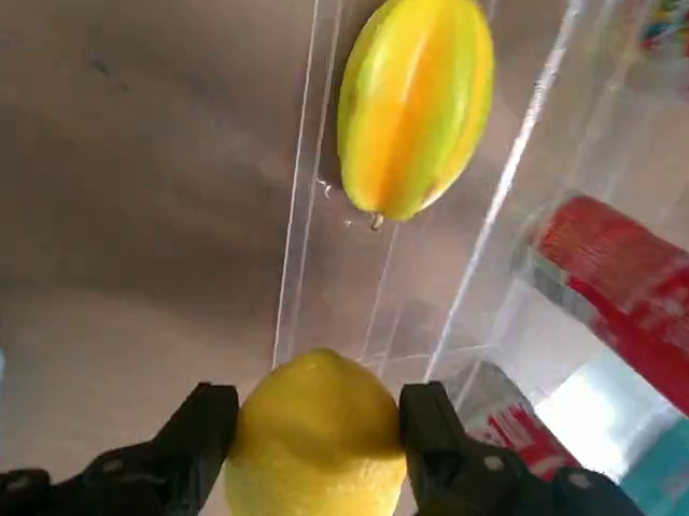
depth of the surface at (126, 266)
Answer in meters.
0.222 meters
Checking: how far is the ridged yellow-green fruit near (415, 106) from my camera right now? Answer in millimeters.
171 millimeters
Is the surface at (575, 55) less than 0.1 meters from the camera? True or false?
false
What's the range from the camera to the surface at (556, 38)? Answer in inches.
9.5 inches
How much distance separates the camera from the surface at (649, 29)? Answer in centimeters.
14.2 centimeters
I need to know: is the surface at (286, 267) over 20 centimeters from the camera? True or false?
true
